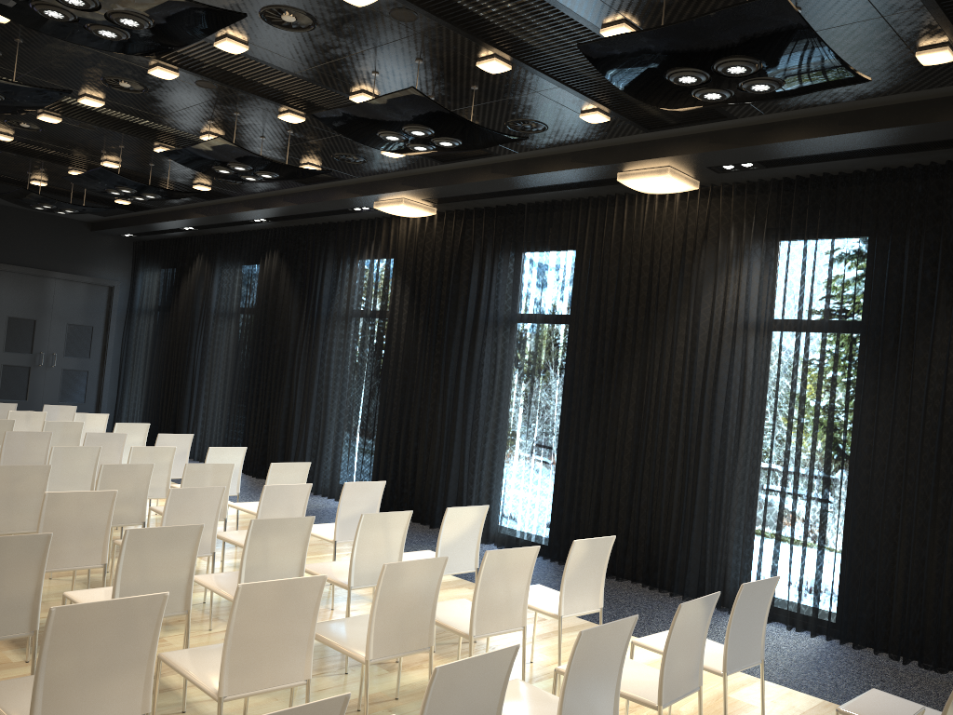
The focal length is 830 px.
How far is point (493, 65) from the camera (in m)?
5.200
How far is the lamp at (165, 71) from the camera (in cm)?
597.8
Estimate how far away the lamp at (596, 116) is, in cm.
602.4
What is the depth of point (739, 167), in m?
6.485
